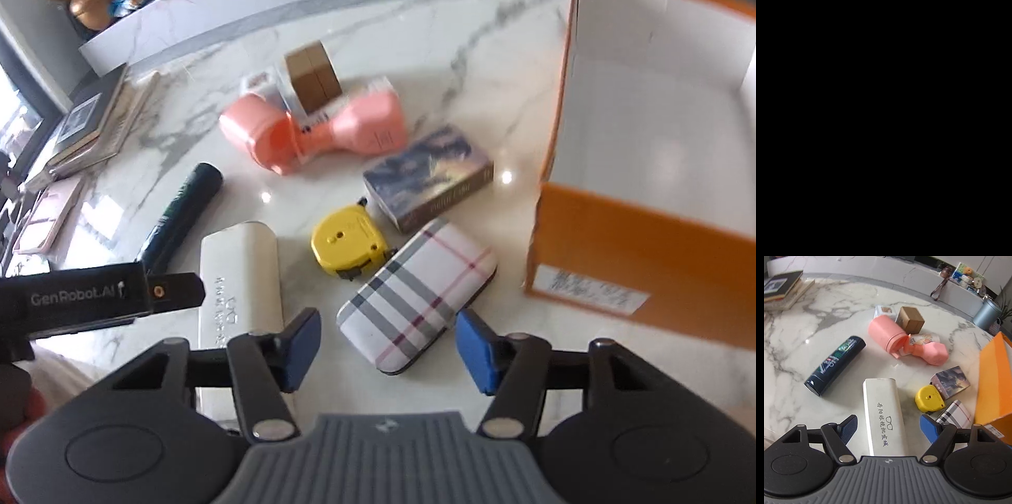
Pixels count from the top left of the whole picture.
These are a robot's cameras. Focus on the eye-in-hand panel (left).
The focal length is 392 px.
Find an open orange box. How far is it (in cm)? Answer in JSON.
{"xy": [657, 238], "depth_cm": 14.5}
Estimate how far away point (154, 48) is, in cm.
179.7
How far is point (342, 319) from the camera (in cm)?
24.7
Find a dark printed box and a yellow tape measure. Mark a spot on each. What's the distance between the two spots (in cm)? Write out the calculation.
Dark printed box: pixel (427, 175), depth: about 28.8 cm
Yellow tape measure: pixel (349, 246), depth: about 27.3 cm
Offset across the image: about 7.6 cm
Depth offset = 28.8 - 27.3 = 1.5 cm
Distance = sqrt(offset across the image^2 + depth offset^2) = sqrt(7.6^2 + 1.5^2) = 7.7 cm
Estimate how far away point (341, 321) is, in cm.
24.7
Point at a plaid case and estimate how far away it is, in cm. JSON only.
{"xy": [418, 295], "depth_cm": 24.0}
